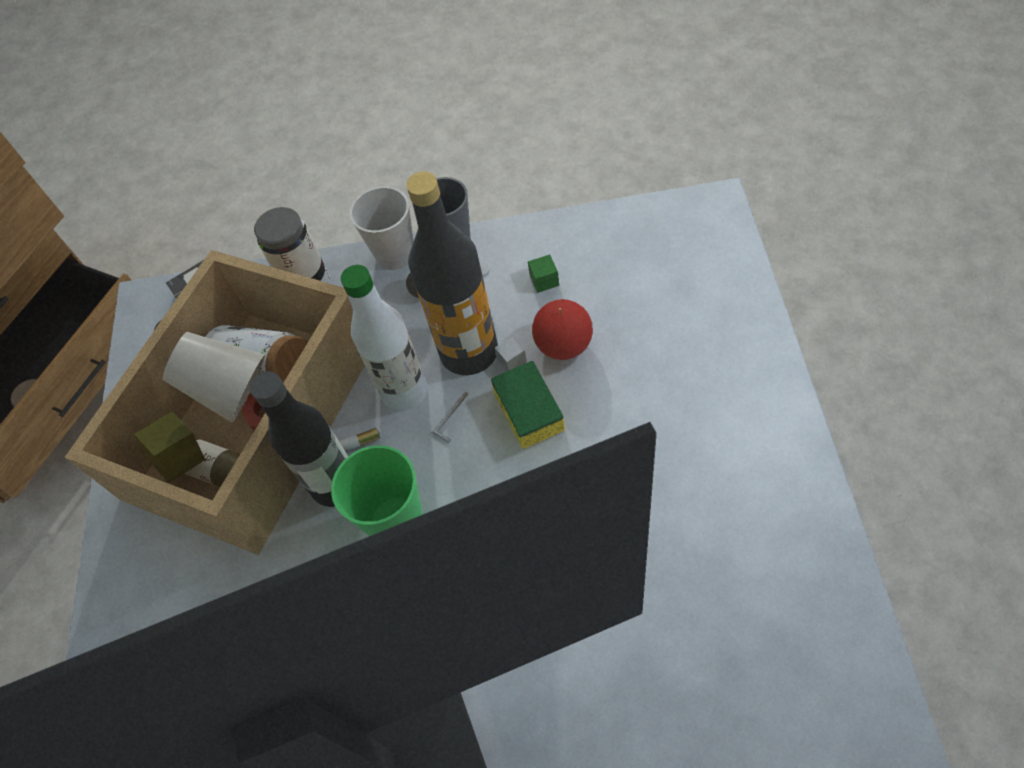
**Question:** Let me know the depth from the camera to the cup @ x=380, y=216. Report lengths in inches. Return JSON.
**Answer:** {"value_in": 45.6}

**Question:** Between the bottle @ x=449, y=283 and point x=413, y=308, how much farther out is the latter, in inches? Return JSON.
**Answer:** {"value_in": 8.7}

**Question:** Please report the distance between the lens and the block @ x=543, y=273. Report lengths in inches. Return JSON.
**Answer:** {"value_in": 43.4}

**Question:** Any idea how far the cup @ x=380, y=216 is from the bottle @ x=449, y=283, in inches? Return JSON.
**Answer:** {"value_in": 11.6}

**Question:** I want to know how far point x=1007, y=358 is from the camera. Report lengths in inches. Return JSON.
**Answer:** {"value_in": 80.3}

